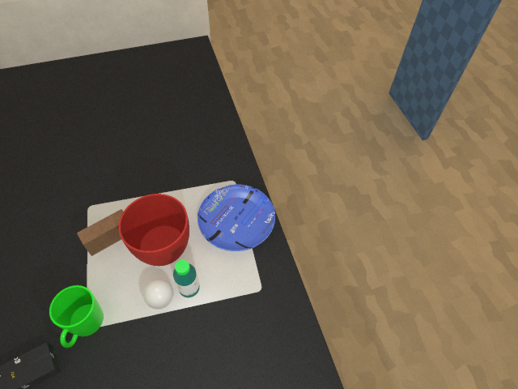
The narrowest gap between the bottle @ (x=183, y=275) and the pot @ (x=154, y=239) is 3.4cm.
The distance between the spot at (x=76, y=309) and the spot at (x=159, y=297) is 20.6cm.
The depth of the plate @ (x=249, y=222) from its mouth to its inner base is 2.0cm.
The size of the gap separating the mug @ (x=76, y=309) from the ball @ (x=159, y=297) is 9.4cm.
